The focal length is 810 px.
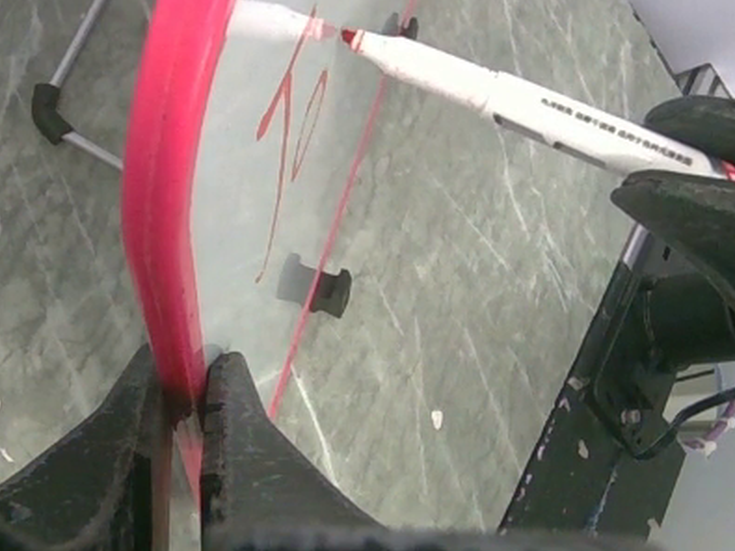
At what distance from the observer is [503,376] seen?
49.6 cm

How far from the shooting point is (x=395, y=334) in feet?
1.45

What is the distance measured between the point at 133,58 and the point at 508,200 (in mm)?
269

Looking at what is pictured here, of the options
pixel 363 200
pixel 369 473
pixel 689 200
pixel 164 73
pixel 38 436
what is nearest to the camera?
pixel 164 73

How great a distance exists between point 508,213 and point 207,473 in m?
0.46

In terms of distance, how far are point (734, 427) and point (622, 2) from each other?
34.6 cm

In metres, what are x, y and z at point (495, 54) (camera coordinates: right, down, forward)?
(0.083, -0.147, 0.557)

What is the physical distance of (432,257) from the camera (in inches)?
18.63

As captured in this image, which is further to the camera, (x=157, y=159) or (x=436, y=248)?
(x=436, y=248)

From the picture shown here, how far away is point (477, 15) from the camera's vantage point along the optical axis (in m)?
0.55

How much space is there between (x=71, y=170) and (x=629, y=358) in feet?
1.31

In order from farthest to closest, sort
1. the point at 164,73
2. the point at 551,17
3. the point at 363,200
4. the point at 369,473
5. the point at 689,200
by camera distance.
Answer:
the point at 551,17
the point at 363,200
the point at 369,473
the point at 689,200
the point at 164,73

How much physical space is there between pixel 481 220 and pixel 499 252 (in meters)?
0.02

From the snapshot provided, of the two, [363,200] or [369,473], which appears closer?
[369,473]

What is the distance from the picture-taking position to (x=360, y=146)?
1.463 ft

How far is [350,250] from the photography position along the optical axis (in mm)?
430

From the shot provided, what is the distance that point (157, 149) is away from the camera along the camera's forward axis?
68 mm

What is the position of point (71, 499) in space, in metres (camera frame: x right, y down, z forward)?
(-0.029, 0.022, 0.076)

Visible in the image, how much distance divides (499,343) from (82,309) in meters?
0.27

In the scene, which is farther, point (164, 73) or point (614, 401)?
point (614, 401)

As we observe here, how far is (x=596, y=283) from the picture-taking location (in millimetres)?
583

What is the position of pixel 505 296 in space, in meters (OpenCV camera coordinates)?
(0.081, 0.013, 0.513)

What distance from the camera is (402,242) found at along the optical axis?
459 mm
